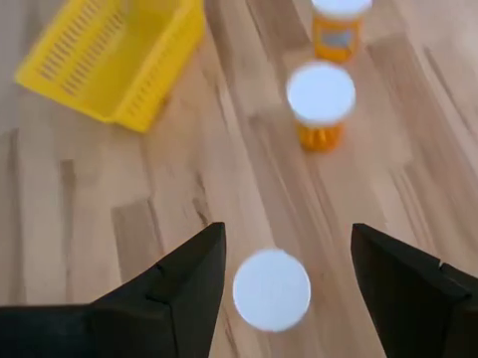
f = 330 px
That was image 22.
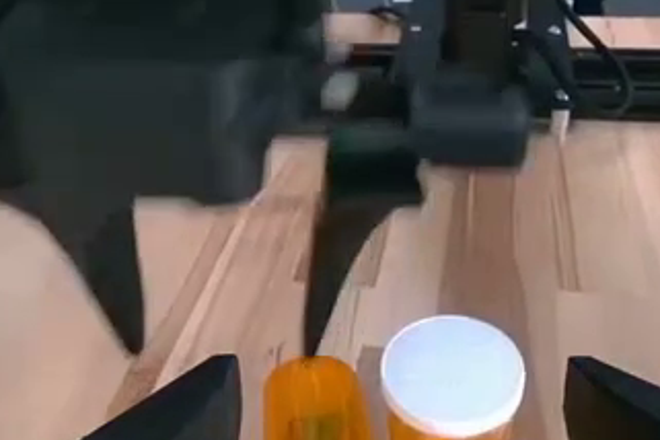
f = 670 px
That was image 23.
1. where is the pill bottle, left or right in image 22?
Right
